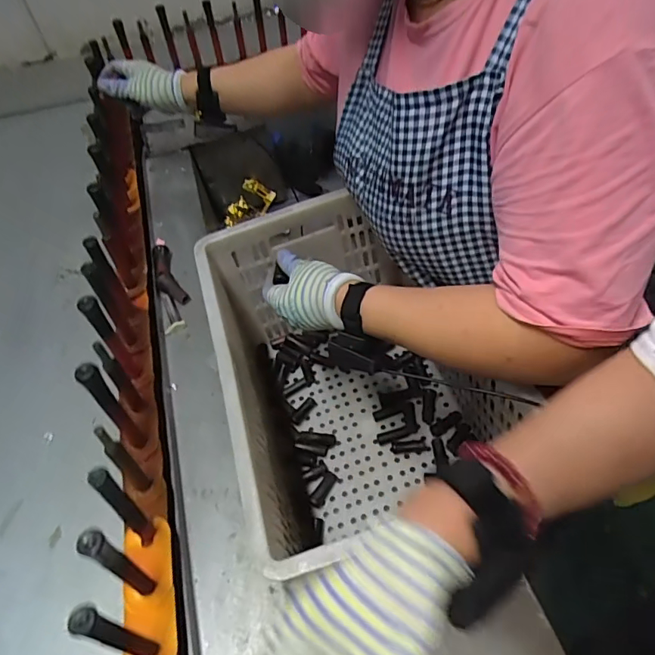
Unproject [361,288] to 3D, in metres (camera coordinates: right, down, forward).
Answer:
(0.036, -0.041, 0.525)

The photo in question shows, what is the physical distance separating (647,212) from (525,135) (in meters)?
0.099

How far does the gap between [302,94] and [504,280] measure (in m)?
0.548

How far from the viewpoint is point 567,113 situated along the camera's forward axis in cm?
33.2

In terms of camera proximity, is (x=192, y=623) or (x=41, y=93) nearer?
(x=192, y=623)

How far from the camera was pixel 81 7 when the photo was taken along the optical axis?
115.4 centimetres

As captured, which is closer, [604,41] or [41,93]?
[604,41]

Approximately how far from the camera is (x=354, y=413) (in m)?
0.775

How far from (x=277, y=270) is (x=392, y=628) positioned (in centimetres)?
43.0

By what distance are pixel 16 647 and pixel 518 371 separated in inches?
20.68

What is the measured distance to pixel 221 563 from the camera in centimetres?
50.8

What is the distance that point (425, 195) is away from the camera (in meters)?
0.450

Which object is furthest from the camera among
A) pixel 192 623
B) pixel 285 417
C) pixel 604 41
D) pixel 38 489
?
pixel 285 417

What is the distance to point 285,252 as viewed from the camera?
1.989ft

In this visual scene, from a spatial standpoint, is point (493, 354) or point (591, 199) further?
point (493, 354)

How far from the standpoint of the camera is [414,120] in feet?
1.389

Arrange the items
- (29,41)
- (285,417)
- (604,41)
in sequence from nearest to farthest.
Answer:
1. (604,41)
2. (285,417)
3. (29,41)

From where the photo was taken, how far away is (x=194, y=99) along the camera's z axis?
0.772m

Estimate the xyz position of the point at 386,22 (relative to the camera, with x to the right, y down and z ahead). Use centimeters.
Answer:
(6.0, -31.5, 51.8)

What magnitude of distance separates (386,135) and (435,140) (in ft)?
0.244

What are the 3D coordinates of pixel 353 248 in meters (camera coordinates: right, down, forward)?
(0.041, -0.123, 0.785)

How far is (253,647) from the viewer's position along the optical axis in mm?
463

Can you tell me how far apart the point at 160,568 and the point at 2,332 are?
0.443m
